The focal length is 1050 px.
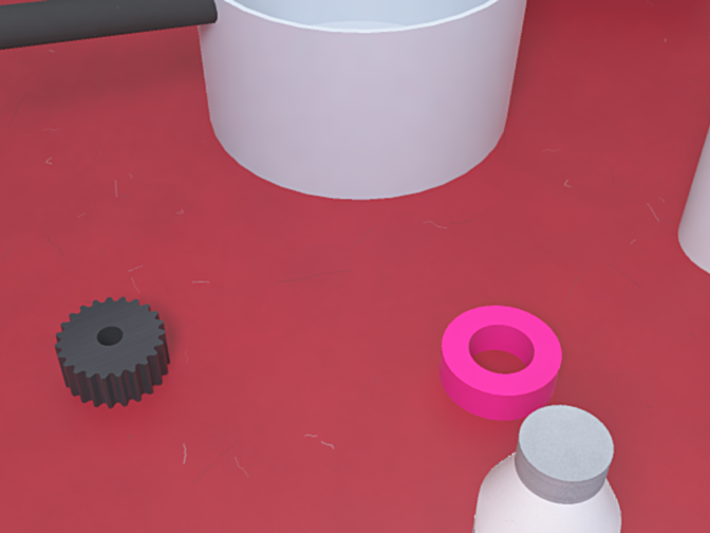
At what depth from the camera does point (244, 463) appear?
1.600 feet

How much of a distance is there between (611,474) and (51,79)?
1.477 feet

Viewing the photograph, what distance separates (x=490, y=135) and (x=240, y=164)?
154mm

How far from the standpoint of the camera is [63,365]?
499mm

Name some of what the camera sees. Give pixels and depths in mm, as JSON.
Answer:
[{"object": "gear", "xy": [112, 351], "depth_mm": 505}]

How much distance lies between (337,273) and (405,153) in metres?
0.082

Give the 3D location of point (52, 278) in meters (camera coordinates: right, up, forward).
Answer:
(-0.166, -0.007, 0.573)

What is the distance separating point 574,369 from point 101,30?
29.8cm

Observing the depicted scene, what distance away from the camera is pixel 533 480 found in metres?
0.341

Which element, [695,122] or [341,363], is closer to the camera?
[341,363]

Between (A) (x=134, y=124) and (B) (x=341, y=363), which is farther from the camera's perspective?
(A) (x=134, y=124)

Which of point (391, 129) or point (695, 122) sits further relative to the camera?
point (695, 122)

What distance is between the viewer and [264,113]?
0.597 meters

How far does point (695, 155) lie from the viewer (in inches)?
25.77

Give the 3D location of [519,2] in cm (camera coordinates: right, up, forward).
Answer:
(9.1, 14.6, 58.9)

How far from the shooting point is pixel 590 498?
34.3cm

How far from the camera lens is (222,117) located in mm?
635

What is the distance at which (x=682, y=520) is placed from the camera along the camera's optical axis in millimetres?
470
